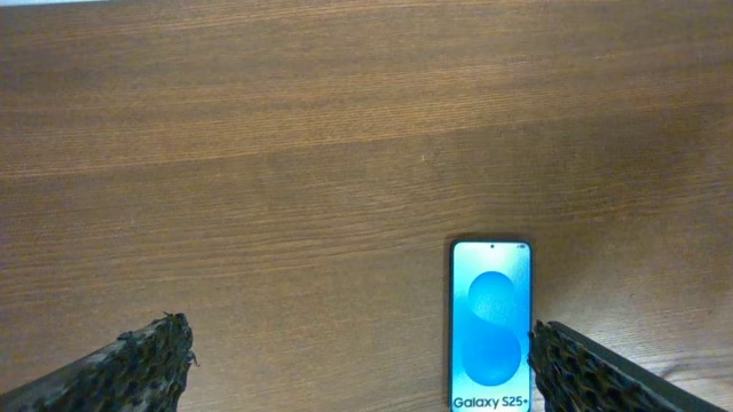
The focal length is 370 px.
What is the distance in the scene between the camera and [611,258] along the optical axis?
36.1cm

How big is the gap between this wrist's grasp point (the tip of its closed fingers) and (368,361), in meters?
0.261

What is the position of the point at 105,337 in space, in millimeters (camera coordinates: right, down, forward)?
(-223, 111, 314)

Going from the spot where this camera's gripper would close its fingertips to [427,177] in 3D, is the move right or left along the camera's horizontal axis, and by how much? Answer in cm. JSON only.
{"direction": "right", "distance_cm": 5.7}

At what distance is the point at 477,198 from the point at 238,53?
257 mm

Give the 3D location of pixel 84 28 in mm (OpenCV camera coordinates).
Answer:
(-249, -157, 324)

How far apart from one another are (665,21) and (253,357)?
0.524m

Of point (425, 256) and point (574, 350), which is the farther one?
point (425, 256)

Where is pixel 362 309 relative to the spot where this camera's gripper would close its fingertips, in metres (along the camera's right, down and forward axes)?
(-0.003, 0.059, 0.241)

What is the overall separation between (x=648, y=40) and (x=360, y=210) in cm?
34.4

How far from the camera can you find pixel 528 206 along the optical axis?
1.168 ft

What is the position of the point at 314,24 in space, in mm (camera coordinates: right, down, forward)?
(-49, -169, 344)

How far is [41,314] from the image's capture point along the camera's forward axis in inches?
12.22

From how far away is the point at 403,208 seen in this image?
344mm

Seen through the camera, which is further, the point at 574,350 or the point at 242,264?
the point at 242,264

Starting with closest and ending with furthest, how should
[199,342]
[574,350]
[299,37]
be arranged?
1. [574,350]
2. [199,342]
3. [299,37]

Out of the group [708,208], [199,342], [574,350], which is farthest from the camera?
[708,208]

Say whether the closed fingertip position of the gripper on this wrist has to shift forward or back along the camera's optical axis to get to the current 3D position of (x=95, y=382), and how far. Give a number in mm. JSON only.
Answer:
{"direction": "back", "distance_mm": 30}

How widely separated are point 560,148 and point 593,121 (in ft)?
0.149

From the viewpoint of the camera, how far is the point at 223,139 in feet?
1.088

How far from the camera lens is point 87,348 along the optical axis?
31.2cm

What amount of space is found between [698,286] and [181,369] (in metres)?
0.470

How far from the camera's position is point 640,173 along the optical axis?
1.211ft

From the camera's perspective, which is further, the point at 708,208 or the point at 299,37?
the point at 708,208

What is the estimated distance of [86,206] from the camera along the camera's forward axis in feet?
1.043

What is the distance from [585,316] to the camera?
1.168ft

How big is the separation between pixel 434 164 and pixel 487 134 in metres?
0.060
